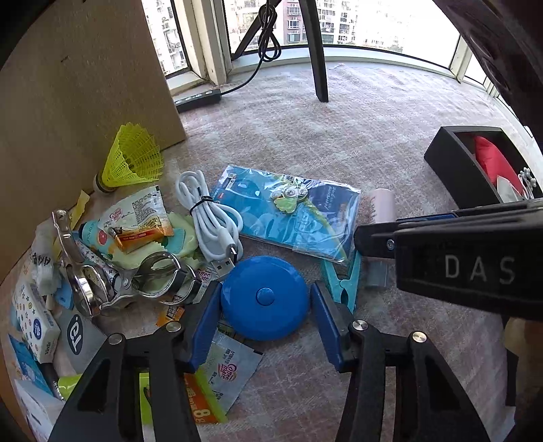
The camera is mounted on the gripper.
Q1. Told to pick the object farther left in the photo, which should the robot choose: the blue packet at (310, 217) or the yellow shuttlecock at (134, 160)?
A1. The yellow shuttlecock

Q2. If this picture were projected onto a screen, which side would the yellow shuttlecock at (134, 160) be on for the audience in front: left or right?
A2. Left

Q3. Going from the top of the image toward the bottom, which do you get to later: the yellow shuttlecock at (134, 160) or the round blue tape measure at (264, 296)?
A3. The round blue tape measure

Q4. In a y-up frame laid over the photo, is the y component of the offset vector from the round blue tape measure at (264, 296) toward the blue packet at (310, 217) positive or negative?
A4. Positive

